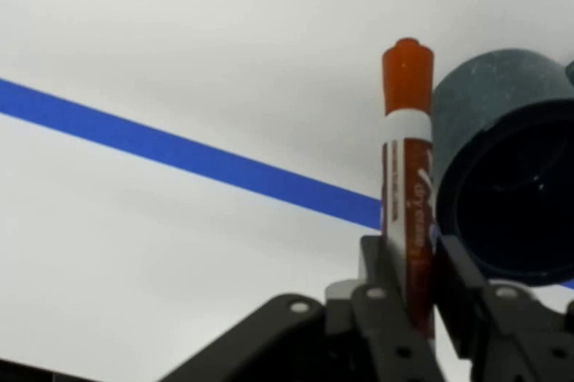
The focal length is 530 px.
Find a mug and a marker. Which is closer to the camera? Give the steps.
Mug: at (548, 174), depth ≈ 30.3 cm
Marker: at (406, 58), depth ≈ 17.9 cm
Compare the depths: 17.9 < 30.3
Answer: marker
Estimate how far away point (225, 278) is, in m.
0.395
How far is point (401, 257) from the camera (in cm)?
15.9
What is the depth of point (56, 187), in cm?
35.6
